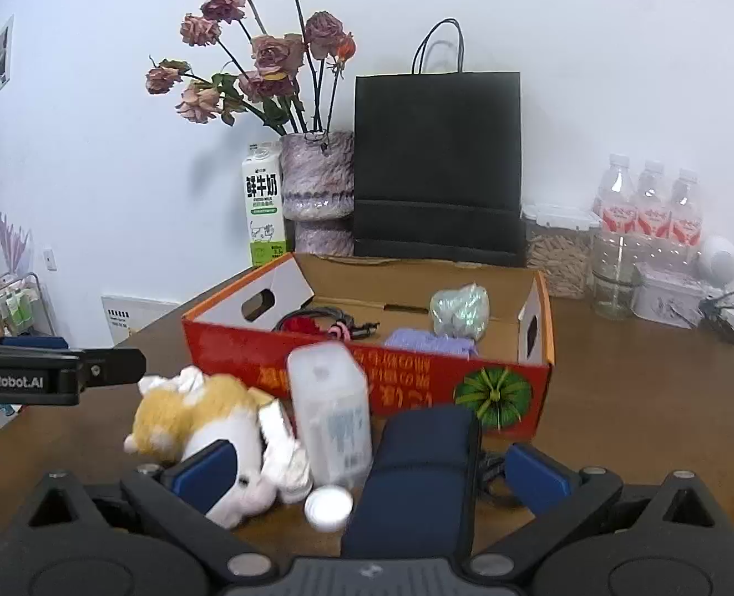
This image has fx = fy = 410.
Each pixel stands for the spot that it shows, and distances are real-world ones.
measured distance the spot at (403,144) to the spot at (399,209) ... 4 in
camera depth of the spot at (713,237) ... 19 in
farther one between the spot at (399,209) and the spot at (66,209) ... the spot at (66,209)
